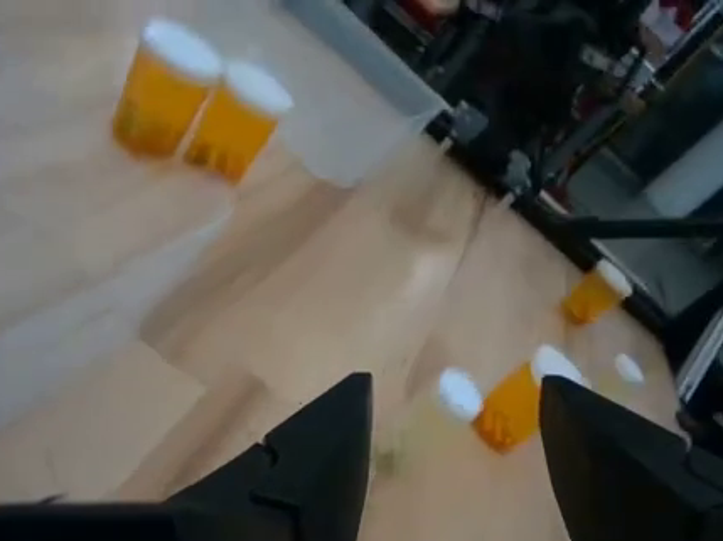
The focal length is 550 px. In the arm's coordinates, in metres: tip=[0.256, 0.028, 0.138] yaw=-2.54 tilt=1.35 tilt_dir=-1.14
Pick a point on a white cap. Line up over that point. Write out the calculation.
White cap: at (253, 85)
Spot straight below the gripper: below the picture
Gap right in the picture ≈ -0.084 m
Gap up in the picture ≈ 0.271 m
Picture right, in the arm's axes = (cos(yaw), sin(yaw)) = (cos(-2.54), sin(-2.54)) = (-0.824, -0.566)
Picture up, in the arm's axes = (-sin(yaw), cos(yaw)) = (0.566, -0.824)
Move = gap right × picture right + gap up × picture up = -0.084 × (-0.824, -0.566) + 0.271 × (0.566, -0.824) = (0.223, -0.176) m
Goal = tip + move = (0.256, 0.028) + (0.223, -0.176) = (0.479, -0.148) m
Distance to move = √(0.223² + (-0.176)²) = 0.284 m
Lined up before the move (within 0.02 m)? 0.284 ≥ 0.02, so no
